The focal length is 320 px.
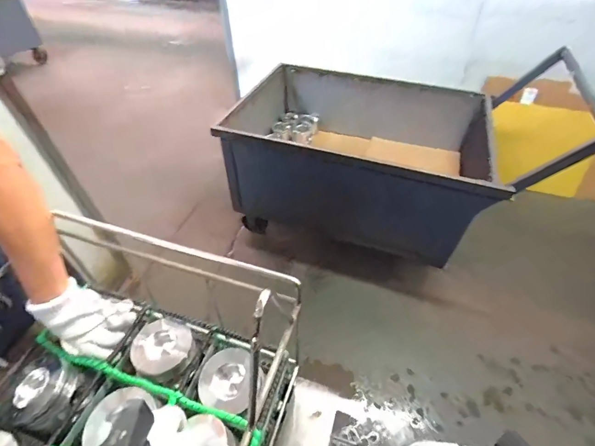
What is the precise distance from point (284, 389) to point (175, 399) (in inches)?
8.63

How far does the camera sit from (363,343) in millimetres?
1391

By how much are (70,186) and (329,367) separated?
1.245 m

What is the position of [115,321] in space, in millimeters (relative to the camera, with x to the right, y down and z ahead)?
(-353, 191, 625)

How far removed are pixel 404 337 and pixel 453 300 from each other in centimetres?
31.7

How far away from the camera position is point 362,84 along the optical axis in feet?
5.262

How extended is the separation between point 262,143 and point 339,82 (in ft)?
1.977

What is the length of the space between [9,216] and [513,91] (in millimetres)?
2050

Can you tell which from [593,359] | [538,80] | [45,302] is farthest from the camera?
[538,80]

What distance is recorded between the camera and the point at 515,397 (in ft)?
4.147

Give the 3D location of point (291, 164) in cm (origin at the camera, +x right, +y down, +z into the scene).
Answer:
(-2.8, -26.2, 144.8)

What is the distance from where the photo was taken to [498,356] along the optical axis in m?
1.433

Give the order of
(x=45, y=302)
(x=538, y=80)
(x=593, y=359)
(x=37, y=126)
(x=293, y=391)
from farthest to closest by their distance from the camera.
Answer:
(x=538, y=80) > (x=593, y=359) > (x=37, y=126) > (x=293, y=391) > (x=45, y=302)

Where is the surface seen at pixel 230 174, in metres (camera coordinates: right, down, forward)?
(-0.314, -0.230, 1.517)

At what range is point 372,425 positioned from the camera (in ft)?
3.960

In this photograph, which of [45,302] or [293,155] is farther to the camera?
[293,155]

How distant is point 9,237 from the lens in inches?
19.48

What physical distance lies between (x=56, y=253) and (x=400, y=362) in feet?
4.145

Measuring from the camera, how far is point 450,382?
133.7cm

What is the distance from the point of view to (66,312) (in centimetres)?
55.9

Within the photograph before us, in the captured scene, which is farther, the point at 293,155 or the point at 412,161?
the point at 412,161

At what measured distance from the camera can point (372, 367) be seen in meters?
1.322

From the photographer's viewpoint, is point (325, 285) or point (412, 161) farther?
point (412, 161)
